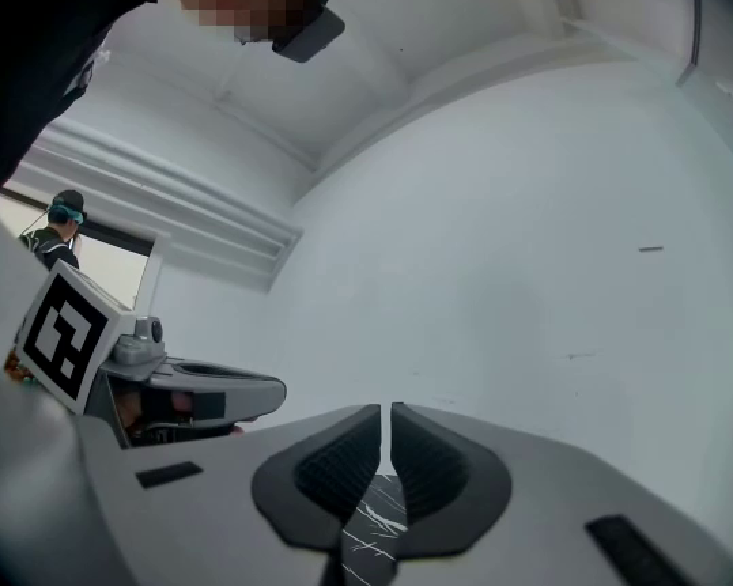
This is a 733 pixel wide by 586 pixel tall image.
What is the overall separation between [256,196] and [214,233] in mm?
512

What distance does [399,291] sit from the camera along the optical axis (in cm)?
81.5

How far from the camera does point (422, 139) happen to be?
37.59 inches

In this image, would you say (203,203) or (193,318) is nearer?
(203,203)

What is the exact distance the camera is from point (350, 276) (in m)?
1.045

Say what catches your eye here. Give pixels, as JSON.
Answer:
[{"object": "person", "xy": [63, 225]}]

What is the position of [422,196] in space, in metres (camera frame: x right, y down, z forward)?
(0.242, -0.434, 0.853)

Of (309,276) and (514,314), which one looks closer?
(514,314)

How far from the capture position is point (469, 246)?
2.139 feet

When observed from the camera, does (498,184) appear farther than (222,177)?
No

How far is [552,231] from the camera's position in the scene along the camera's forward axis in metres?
0.468

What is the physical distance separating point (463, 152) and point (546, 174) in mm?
380

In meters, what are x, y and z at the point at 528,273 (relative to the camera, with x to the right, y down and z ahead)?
(0.473, -0.063, 0.501)

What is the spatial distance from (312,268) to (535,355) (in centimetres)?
126.3

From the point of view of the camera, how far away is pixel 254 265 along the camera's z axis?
1.755 metres

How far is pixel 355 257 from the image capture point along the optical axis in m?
1.056

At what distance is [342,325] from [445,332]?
52.4cm

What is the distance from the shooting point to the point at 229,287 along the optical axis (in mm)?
1578
